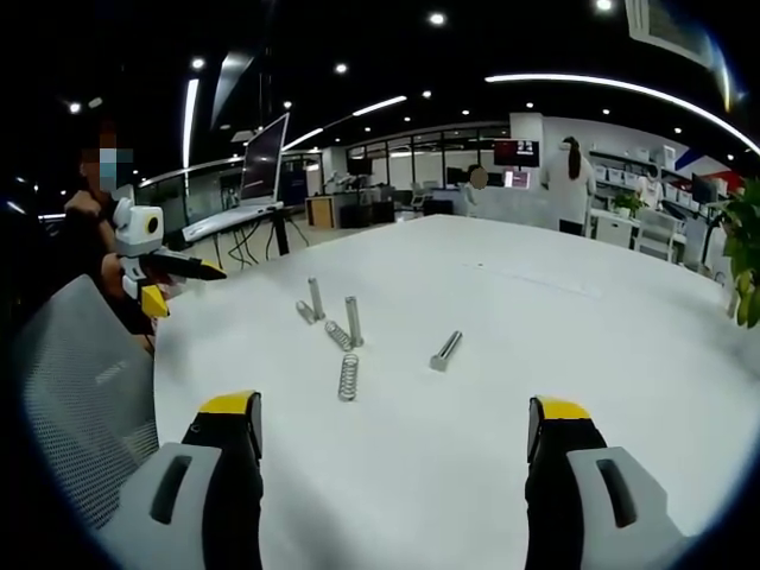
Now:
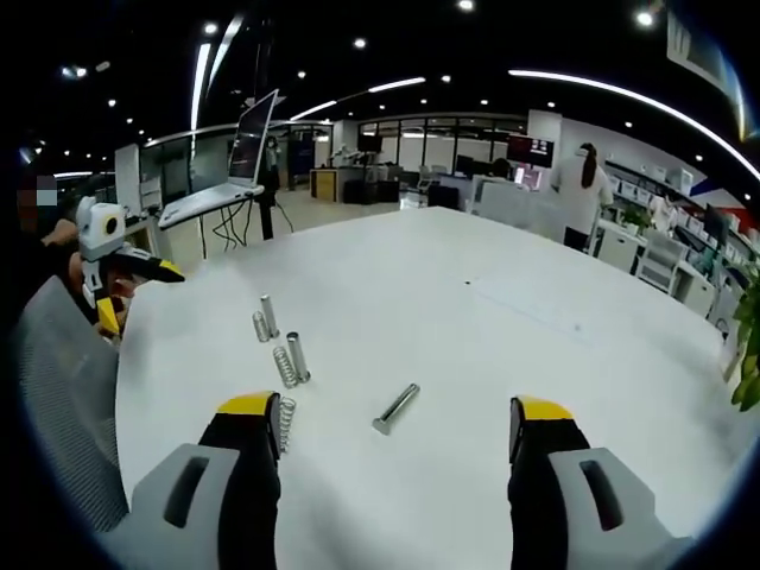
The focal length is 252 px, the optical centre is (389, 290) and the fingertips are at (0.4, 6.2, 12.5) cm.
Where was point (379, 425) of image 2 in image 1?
[436, 362]
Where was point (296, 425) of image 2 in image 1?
[359, 378]
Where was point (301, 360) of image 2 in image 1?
[357, 325]
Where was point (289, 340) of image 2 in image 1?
[347, 304]
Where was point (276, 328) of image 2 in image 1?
[322, 311]
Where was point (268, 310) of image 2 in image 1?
[315, 292]
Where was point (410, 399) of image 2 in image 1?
[457, 341]
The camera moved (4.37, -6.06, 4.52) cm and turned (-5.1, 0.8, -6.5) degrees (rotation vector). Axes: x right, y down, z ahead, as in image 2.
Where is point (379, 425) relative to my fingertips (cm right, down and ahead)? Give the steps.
In image 1: (436, 362)
Lens distortion: too large to triangulate
Depth ≈ 19.4 cm
Right of the camera ≈ -0.8 cm
Down from the camera ≈ 11.6 cm
From the fingertips = (right, down, depth) − fingertips = (-0.8, 11.6, 19.4) − (0.4, 6.2, 12.5) = (-1.2, 5.4, 6.9) cm
Is that point where the fingertips would close? no
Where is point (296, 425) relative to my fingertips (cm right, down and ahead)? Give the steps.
In image 1: (359, 378)
Lens distortion: too large to triangulate
Depth ≈ 19.2 cm
Right of the camera ≈ -8.4 cm
Down from the camera ≈ 12.2 cm
From the fingertips = (right, down, depth) − fingertips = (-8.4, 12.2, 19.2) − (0.4, 6.2, 12.5) = (-8.8, 6.0, 6.7) cm
Is that point where the fingertips would close? no
